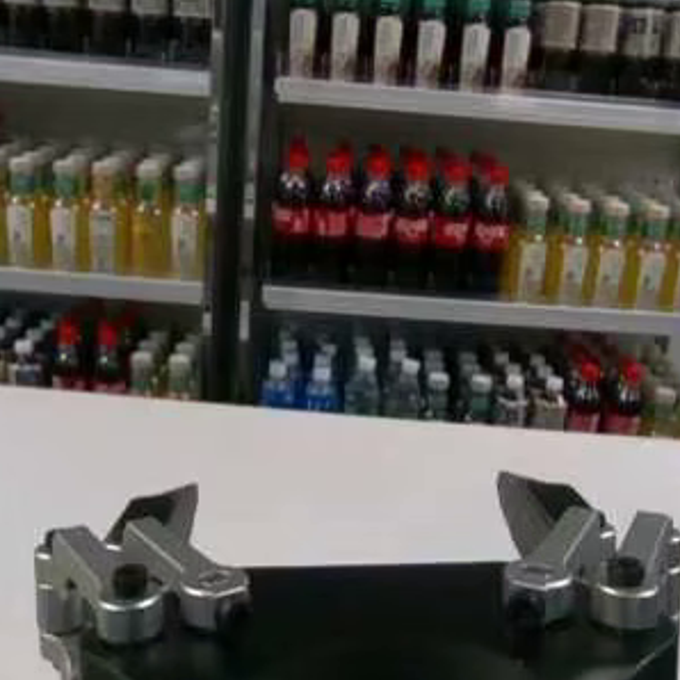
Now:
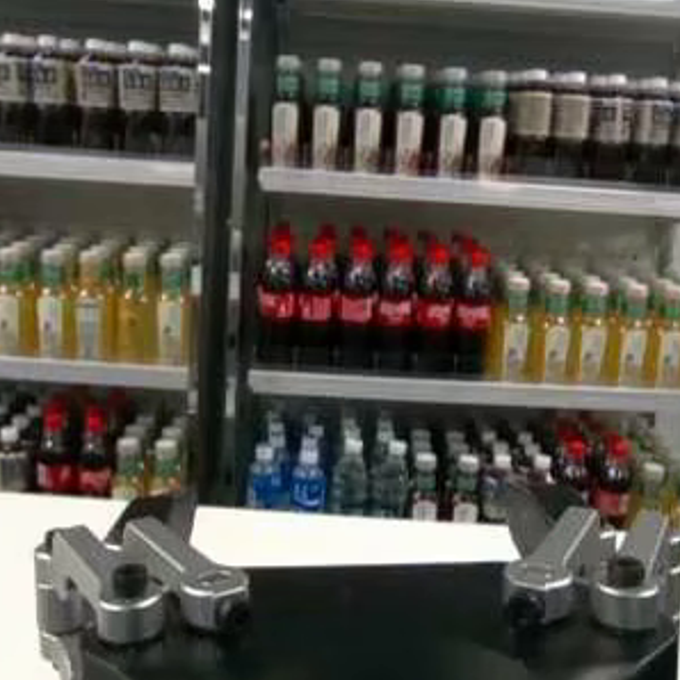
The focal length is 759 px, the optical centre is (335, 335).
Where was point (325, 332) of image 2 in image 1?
[340, 248]
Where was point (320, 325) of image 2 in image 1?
[335, 241]
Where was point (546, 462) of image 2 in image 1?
[558, 383]
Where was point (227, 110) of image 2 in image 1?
[243, 23]
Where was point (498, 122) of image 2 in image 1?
[523, 33]
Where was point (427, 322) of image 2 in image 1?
[444, 240]
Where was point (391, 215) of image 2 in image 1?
[409, 131]
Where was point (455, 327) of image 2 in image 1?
[472, 246]
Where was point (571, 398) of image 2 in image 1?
[586, 320]
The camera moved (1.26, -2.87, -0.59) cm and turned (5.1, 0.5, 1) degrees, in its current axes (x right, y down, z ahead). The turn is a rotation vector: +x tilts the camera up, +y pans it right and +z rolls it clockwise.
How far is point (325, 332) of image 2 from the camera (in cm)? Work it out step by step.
Match in image 1: (340, 248)
Lens distortion: small
Without the rotation = (340, 248) rotated by (-5.1, -0.5, -1) degrees = (332, 316)
Disparity in y = 316 - 332 = -16 px
Pixels from centre = 316 - 335 = -19 px
Depth = (focal length × move down - pixels from centre × move ahead) / disparity = (759 × (-2.87) - (-19) × (-0.59)) / (-16) = (-2178.33 - 11.21) / (-16) = -2189.54 / (-16) = 136.8 cm
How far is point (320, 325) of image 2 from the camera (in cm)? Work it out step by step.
Match in image 1: (335, 241)
Lens distortion: small
Without the rotation = (335, 241) rotated by (-5.1, -0.5, -1) degrees = (327, 309)
Disparity in y = 309 - 325 = -16 px
Pixels from centre = 309 - 335 = -26 px
Depth = (focal length × move down - pixels from centre × move ahead) / disparity = (759 × (-2.87) - (-26) × (-0.59)) / (-16) = (-2178.33 - 15.34) / (-16) = -2193.67 / (-16) = 137.1 cm
